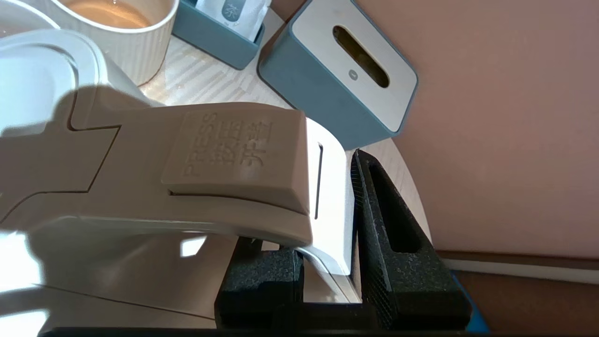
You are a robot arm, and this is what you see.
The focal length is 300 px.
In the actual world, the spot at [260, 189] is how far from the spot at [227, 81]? 0.298 m.
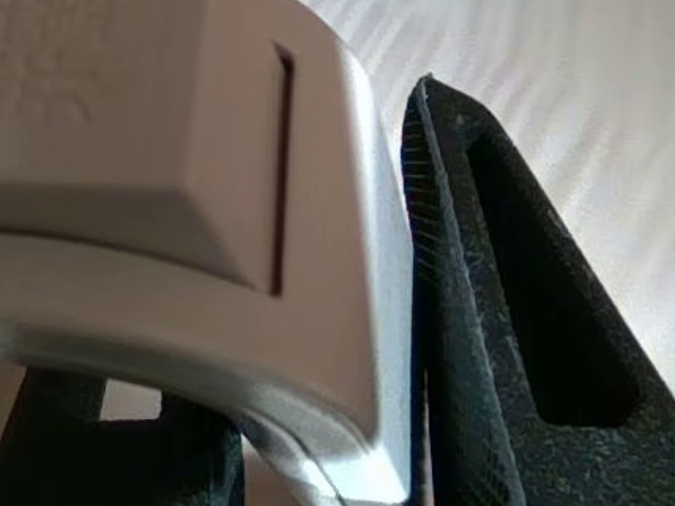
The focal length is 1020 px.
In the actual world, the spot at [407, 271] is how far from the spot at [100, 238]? 0.036 m.
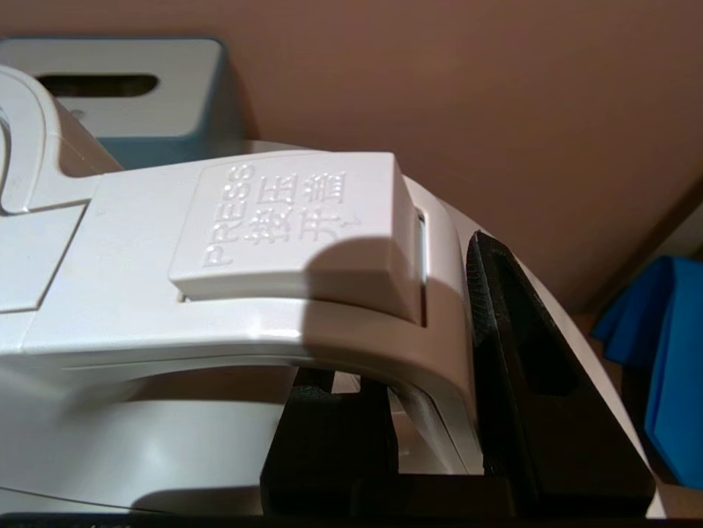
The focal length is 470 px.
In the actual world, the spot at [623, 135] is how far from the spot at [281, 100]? 0.327 m.
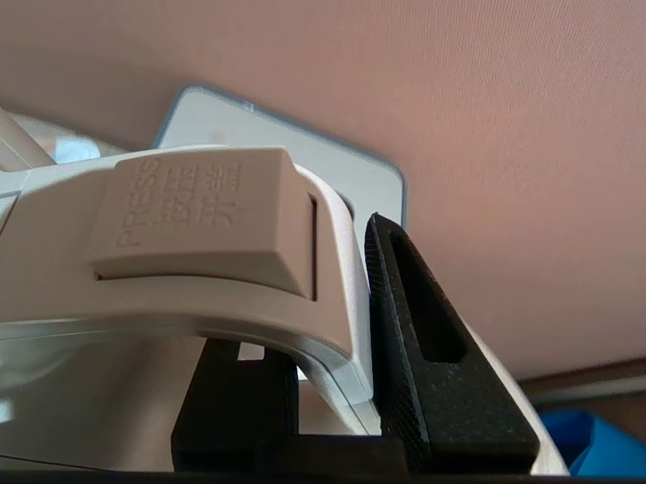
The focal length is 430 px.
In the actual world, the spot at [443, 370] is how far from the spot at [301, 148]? 0.222 m.
